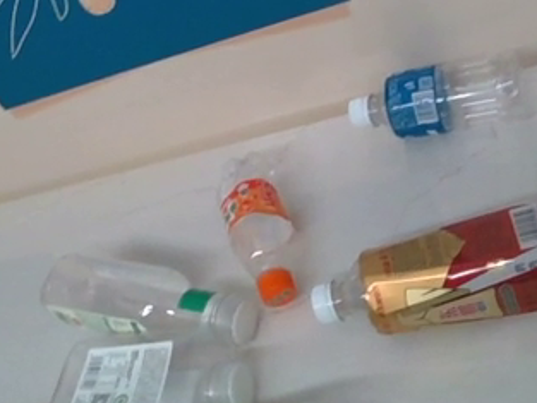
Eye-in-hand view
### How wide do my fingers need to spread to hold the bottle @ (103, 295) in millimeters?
Around 62 mm, I'd say.

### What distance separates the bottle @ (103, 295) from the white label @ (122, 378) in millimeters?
Just about 88 mm.

